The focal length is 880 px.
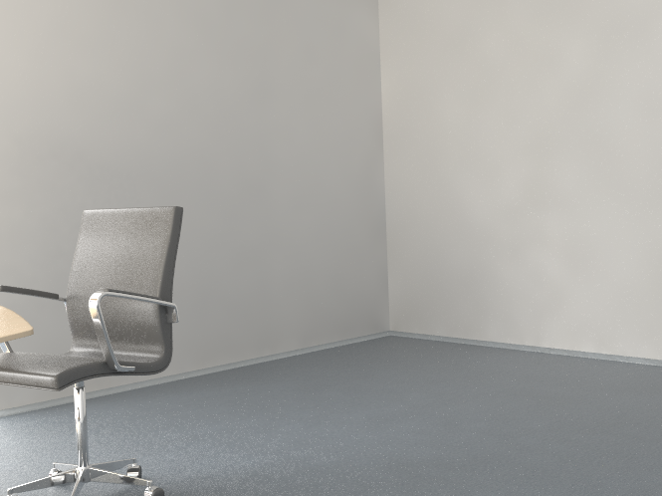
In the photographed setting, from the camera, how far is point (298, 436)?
12.9 feet

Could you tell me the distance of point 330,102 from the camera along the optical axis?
242 inches

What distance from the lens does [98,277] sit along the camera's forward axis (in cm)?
333

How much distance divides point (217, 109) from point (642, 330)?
288 cm

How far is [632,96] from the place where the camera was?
17.1 ft

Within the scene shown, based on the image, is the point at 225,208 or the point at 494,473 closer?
the point at 494,473

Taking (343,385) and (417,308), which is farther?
(417,308)

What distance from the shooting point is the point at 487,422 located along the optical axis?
4050 millimetres

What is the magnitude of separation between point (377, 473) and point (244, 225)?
257 centimetres

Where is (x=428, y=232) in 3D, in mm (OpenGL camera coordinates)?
(694, 110, -6324)

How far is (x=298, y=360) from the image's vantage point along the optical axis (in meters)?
5.74

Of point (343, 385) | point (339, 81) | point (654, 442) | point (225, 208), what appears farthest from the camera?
point (339, 81)

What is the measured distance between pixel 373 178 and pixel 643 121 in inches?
79.1

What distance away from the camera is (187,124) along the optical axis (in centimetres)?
529

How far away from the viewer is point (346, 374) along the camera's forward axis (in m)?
5.22

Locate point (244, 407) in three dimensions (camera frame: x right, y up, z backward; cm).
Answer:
(-44, -81, -449)

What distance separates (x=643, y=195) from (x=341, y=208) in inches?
80.1

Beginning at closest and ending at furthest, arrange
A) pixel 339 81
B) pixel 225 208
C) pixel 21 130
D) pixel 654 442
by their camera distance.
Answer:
pixel 654 442, pixel 21 130, pixel 225 208, pixel 339 81

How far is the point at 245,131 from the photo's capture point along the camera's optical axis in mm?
5613

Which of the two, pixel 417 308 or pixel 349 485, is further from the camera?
pixel 417 308

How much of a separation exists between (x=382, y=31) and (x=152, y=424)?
356 centimetres

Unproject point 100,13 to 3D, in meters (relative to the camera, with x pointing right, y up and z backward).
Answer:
(-1.28, 1.30, -4.86)

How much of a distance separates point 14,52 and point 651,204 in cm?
363
